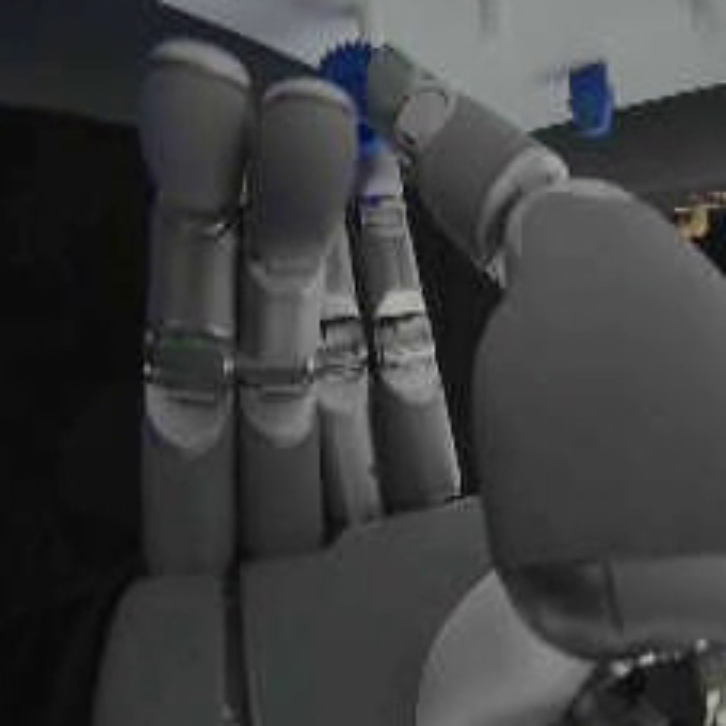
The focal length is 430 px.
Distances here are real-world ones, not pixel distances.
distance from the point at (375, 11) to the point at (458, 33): 34 mm
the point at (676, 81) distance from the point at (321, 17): 181 mm
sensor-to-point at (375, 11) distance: 118 mm
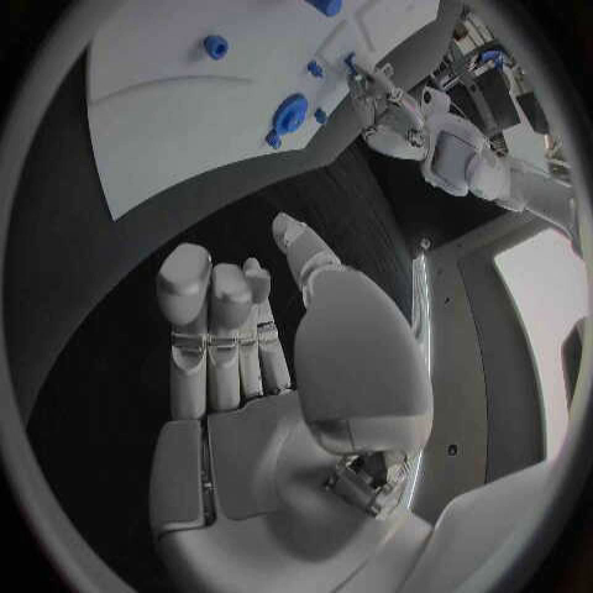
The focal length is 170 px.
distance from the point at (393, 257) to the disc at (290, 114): 2045 mm
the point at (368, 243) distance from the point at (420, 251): 1390 mm
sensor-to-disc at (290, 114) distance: 182 mm
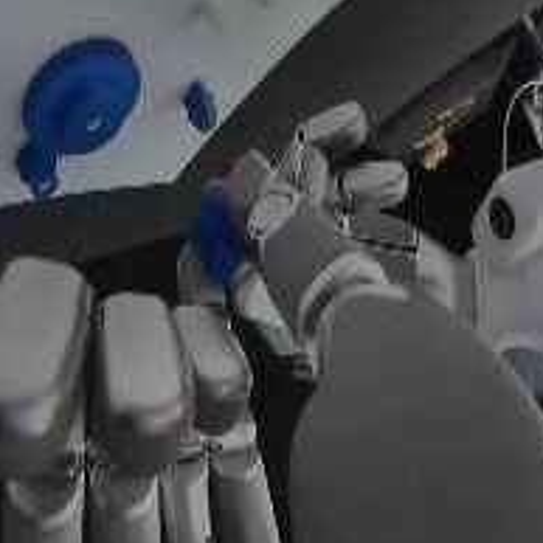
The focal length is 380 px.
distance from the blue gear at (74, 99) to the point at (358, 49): 287 mm
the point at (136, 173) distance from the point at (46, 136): 124 mm
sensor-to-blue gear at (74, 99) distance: 163 mm
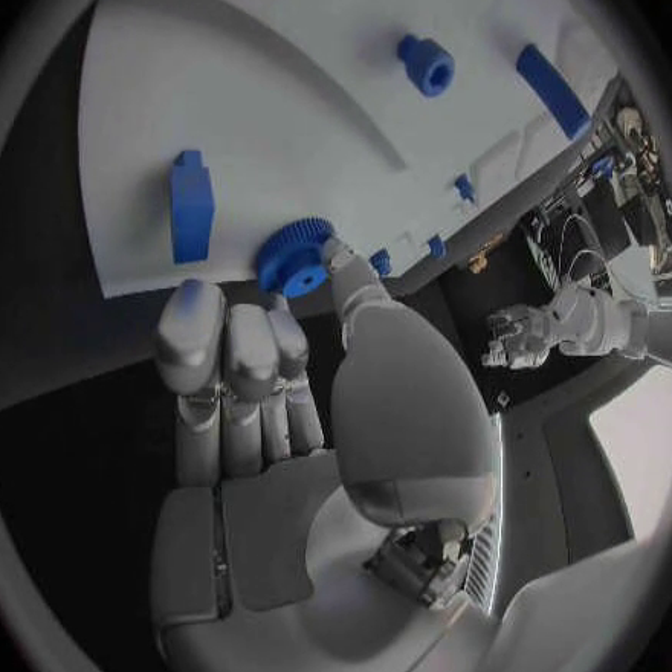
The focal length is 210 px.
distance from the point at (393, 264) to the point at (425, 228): 74 mm
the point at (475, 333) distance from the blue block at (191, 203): 2652 mm
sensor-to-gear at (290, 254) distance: 115 mm
